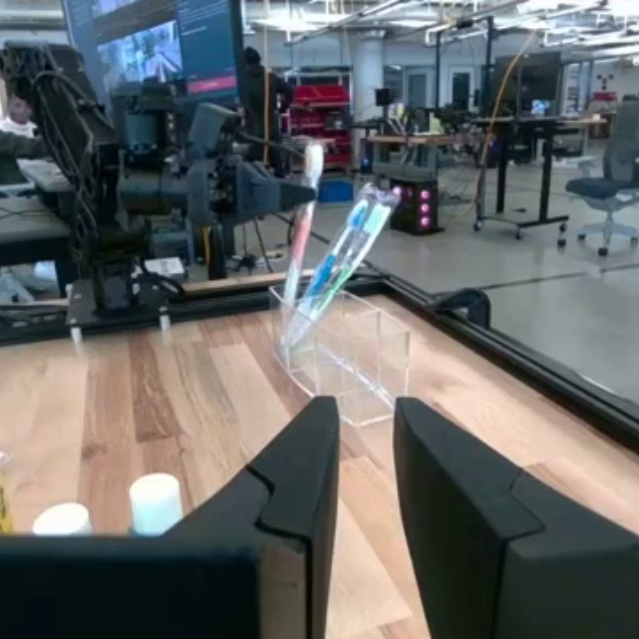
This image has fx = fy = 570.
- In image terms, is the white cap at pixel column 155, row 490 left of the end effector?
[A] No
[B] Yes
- B
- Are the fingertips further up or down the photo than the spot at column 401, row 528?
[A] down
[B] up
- B
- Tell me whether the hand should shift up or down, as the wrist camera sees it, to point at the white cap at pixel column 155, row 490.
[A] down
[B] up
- A
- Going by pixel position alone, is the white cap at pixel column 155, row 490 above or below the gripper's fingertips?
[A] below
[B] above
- A
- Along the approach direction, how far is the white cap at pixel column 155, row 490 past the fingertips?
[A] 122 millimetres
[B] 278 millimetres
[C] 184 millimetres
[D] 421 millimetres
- A
